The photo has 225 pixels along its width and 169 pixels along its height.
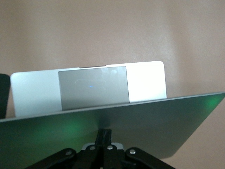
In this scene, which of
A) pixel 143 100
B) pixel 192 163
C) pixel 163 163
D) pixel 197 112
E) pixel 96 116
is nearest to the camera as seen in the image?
pixel 163 163

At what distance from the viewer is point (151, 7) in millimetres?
296

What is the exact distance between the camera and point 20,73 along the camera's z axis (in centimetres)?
25.3

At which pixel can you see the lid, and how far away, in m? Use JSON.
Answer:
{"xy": [147, 126], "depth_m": 0.183}

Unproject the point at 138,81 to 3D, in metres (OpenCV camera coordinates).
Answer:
(0.052, -0.009, 0.289)

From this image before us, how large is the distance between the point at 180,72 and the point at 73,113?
0.859 ft

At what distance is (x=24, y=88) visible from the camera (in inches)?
10.02

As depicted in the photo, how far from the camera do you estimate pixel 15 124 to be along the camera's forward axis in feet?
0.43

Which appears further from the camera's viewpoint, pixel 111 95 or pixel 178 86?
pixel 178 86

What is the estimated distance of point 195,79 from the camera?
0.31m

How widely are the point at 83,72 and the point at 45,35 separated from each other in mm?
103

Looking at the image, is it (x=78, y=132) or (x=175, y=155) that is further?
(x=175, y=155)

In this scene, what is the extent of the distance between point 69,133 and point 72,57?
0.537ft

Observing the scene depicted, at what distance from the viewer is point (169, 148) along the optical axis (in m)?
0.25

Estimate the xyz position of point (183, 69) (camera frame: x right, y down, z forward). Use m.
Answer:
(0.158, -0.037, 0.308)

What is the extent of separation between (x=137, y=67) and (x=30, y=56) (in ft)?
0.70

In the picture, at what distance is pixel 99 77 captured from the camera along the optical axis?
0.28 metres

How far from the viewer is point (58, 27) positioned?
26.7 centimetres
